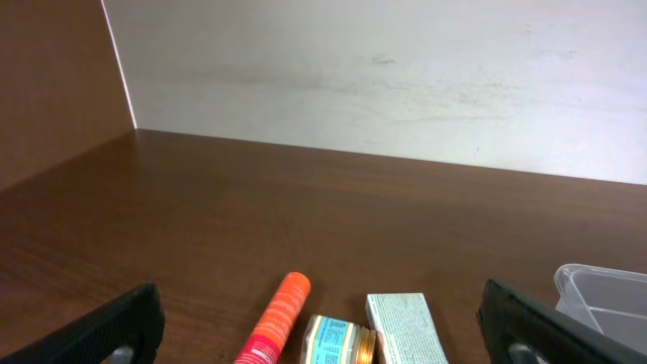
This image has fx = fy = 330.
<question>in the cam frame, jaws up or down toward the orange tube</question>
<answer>Down</answer>
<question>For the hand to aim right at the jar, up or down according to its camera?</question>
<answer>Down</answer>
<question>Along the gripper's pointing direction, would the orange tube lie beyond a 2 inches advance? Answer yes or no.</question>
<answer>Yes</answer>
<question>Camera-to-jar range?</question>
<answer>9.4 inches</answer>
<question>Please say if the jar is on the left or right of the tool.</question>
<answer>Right</answer>
